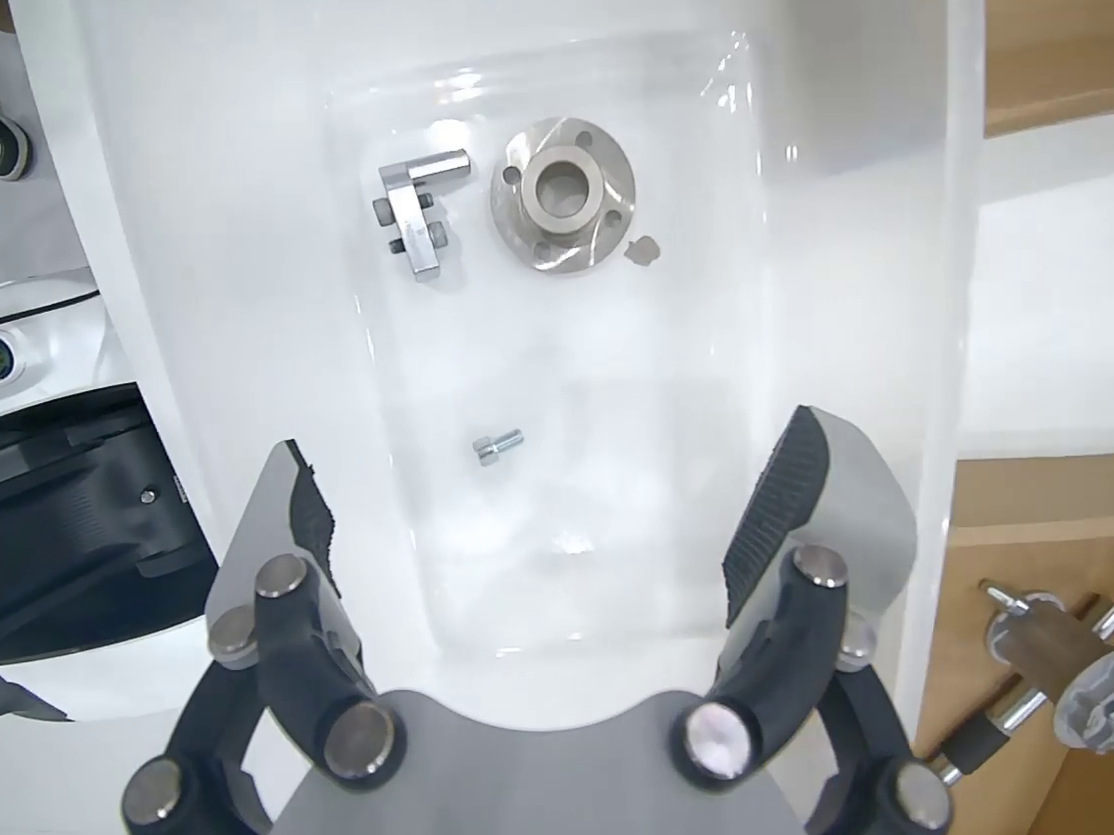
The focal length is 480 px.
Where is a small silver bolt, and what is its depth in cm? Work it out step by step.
Pixel: (494, 442)
Endpoints: (476, 456), (521, 433)
Apparent size = √((521 - 476)² + (456 - 433)²) = 51 px
Real size ≈ 2.3 cm
Depth = focal length · real size / apparent size = 480 · 2.3 / 51 = 21.6 cm
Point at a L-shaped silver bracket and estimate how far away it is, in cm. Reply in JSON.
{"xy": [415, 210], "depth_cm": 19.0}
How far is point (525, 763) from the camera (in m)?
0.06
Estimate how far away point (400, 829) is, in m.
0.05
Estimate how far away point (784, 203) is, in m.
0.19
